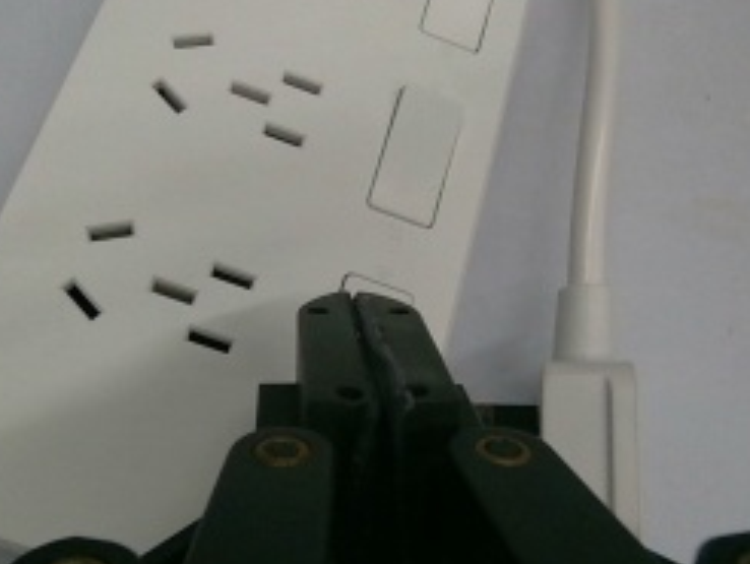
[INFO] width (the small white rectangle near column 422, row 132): 0.5 in
